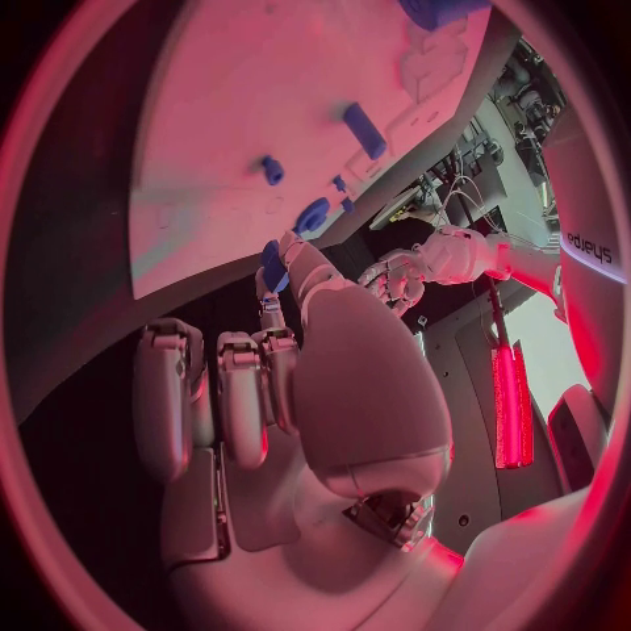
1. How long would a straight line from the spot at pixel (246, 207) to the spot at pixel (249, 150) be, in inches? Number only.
2.9
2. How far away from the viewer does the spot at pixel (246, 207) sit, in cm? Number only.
15.2
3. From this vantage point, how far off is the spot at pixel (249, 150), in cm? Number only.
8.4
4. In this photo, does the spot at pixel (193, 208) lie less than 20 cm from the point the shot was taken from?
Yes
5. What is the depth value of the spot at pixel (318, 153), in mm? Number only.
134
